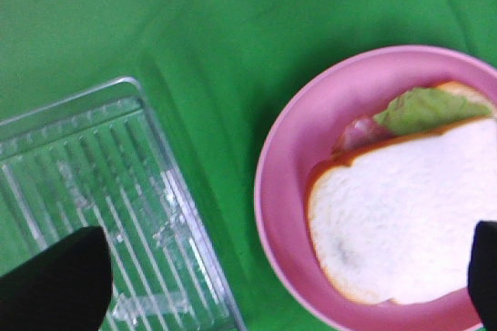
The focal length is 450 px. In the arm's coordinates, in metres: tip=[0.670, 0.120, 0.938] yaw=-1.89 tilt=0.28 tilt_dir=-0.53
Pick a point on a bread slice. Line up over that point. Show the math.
Bread slice: pixel (397, 206)
Spot straight below the gripper: (267, 162)
Gap right in the picture ≈ 0.082 m
Gap up in the picture ≈ -0.025 m
Picture right, in the arm's axes = (cos(yaw), sin(yaw)) = (cos(-1.89), sin(-1.89)) = (-0.314, -0.949)
Picture up, in the arm's axes = (-sin(yaw), cos(yaw)) = (0.949, -0.314)
Move = gap right × picture right + gap up × picture up = 0.082 × (-0.314, -0.949) + (-0.025) × (0.949, -0.314) = (-0.049, -0.070) m
Target = tip + move = (0.670, 0.120) + (-0.049, -0.070) = (0.621, 0.050) m
Distance to move = √((-0.049)² + (-0.070)²) = 0.085 m
Lined up to begin with (within 0.02 m)? 0.085 ≥ 0.02, so no
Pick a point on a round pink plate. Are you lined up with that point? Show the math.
Round pink plate: pixel (359, 86)
Spot straight below the gripper: (267, 162)
Gap right in the picture ≈ 0.065 m
Gap up in the picture ≈ 0.052 m
Picture right, in the arm's axes = (cos(yaw), sin(yaw)) = (cos(-1.89), sin(-1.89)) = (-0.314, -0.949)
Picture up, in the arm's axes = (-sin(yaw), cos(yaw)) = (0.949, -0.314)
Move = gap right × picture right + gap up × picture up = 0.065 × (-0.314, -0.949) + 0.052 × (0.949, -0.314) = (0.029, -0.078) m
Target = tip + move = (0.670, 0.120) + (0.029, -0.078) = (0.699, 0.042) m
Distance to move = √(0.029² + (-0.078)²) = 0.083 m
Lined up (within 0.02 m)? 0.083 ≥ 0.02, so no
